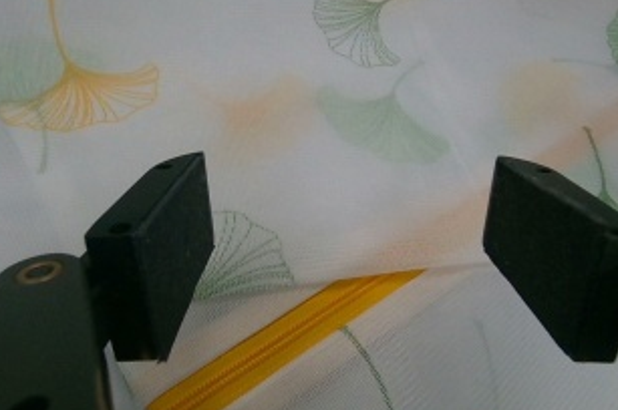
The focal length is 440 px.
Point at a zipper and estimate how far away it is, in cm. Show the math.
Pixel: (286, 340)
Endpoints: (271, 324), (293, 358)
Apparent size = √((293 − 271)² + (358 − 324)²) = 40 px
Real size ≈ 1.1 cm
Distance = focal length × real size ÷ apparent size = 440 × 1.1 ÷ 40 = 12.1 cm
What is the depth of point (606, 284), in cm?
7.2
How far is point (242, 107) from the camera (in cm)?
16.9
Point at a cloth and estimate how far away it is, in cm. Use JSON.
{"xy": [377, 105], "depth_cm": 17.9}
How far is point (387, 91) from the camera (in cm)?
18.4
